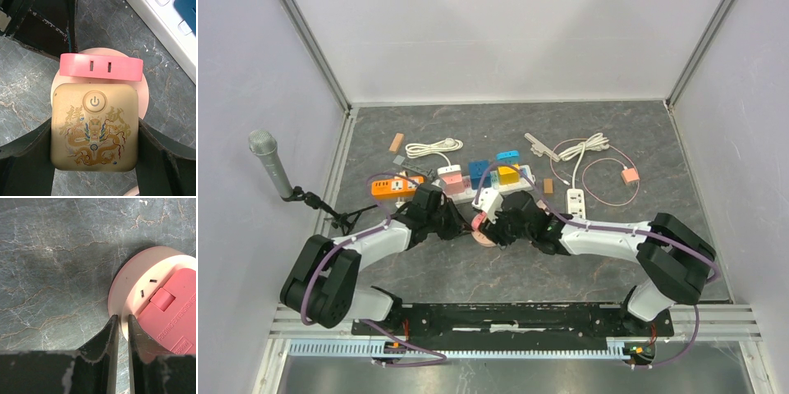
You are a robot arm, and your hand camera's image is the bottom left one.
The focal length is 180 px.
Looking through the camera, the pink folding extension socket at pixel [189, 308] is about 5 inches away.
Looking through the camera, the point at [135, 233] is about 6 inches away.
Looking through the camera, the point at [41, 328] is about 6 inches away.
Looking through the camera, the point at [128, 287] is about 5 inches away.
